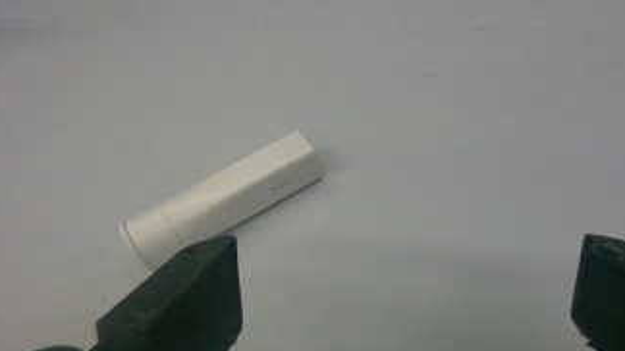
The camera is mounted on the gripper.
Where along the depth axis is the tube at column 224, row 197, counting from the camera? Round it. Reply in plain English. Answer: The tube at column 224, row 197 is at a depth of 18 cm.
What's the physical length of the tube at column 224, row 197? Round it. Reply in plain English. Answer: Along its longest axis, the tube at column 224, row 197 measures 9 cm.
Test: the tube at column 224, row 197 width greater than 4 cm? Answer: No
